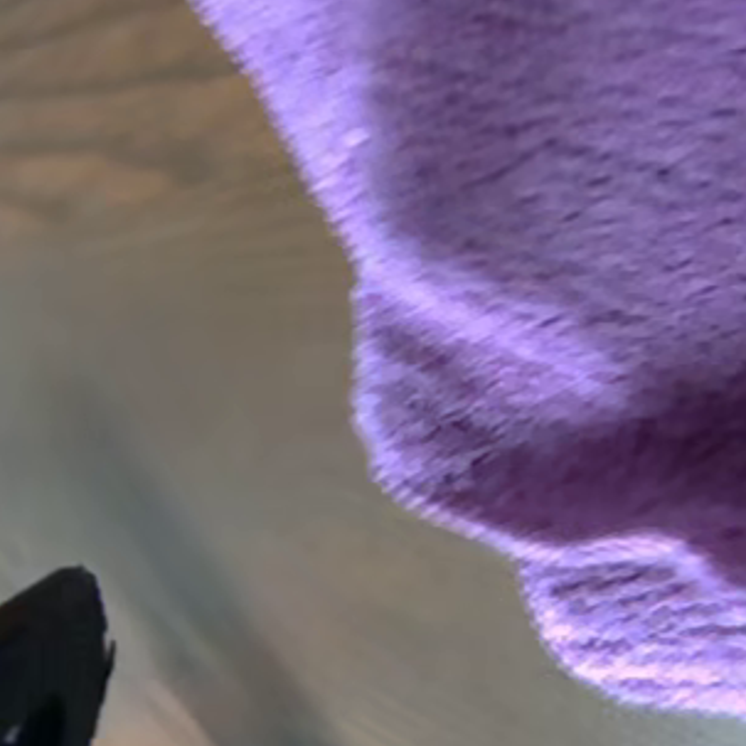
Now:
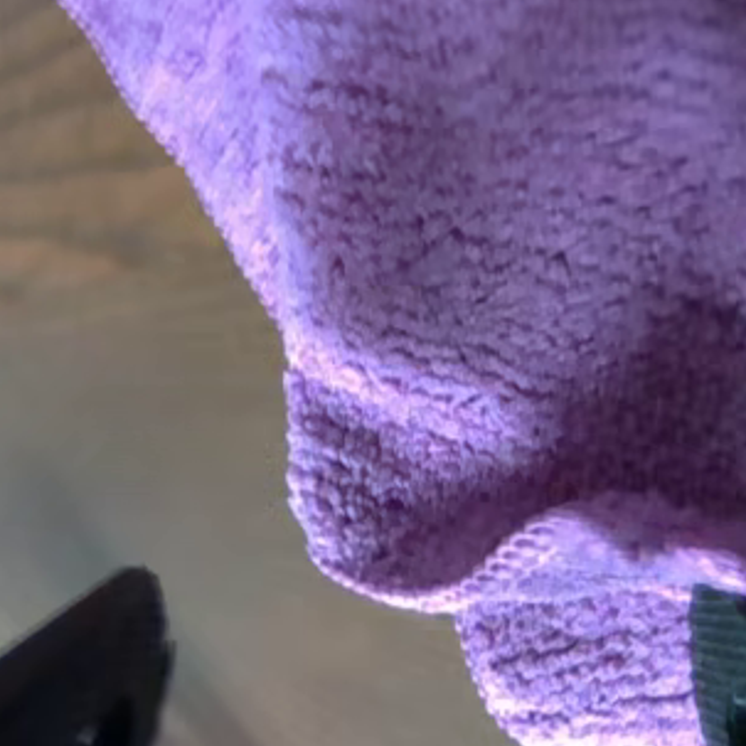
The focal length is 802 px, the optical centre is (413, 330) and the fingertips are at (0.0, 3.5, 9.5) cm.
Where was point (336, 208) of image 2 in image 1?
[427, 111]
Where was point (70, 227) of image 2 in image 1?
[123, 142]
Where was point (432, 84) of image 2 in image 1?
out of view
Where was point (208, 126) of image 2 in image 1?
[281, 31]
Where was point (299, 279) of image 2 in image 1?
[378, 187]
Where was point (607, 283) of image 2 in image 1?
[716, 202]
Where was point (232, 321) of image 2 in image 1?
[291, 243]
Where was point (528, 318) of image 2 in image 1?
[623, 236]
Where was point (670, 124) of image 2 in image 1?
out of view
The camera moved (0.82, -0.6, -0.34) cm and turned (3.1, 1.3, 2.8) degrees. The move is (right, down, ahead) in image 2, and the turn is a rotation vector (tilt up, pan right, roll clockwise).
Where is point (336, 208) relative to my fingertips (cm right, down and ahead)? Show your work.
Match in image 1: (427, 111)
Lens distortion: small
Corrected for the turn = (427, 111) rotated by (-3.1, -1.3, -2.8) degrees = (399, 157)
Disparity in x = 399 - 336 = 63 px
Pixels from centre = 399 - 413 = -14 px
Depth = (focal length × move right - pixels from centre × move ahead) / disparity = (802 × 0.82 - (-14) × (-0.34)) / 63 = (657.64 - 4.76) / 63 = 652.88 / 63 = 10.4 cm
Right of the camera = (x - centre x) × depth / focal length = (336 - 413) × 10.4 / 802 = -1.0 cm
Down from the camera = (y - centre y) × depth / focal length = (208 - 330) × 10.4 / 802 = -1.6 cm
Offset = (right, down, depth) - fingertips = (-1.0, -1.6, 10.4) - (0.0, 3.5, 9.5) = (-1.0, -5.1, 0.9) cm
Is that point where the fingertips would close? no
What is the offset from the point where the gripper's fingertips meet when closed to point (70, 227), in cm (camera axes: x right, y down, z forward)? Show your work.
Match in image 1: (123, 142)
Lens distortion: small
Corrected for the turn = (123, 142) rotated by (-3.1, -1.3, -2.8) degrees = (98, 201)
Disparity in x = 98 - 70 = 28 px
Pixels from centre = 98 - 413 = -315 px
Depth = (focal length × move right - pixels from centre × move ahead) / disparity = (802 × 0.82 - (-315) × (-0.34)) / 28 = (657.64 - 107.1) / 28 = 550.54 / 28 = 19.7 cm
Right of the camera = (x - centre x) × depth / focal length = (70 - 413) × 19.7 / 802 = -8.4 cm
Down from the camera = (y - centre y) × depth / focal length = (227 - 330) × 19.7 / 802 = -2.5 cm
Offset = (right, down, depth) - fingertips = (-8.4, -2.5, 19.7) - (0.0, 3.5, 9.5) = (-8.4, -6.0, 10.2) cm
Is that point where the fingertips would close? no
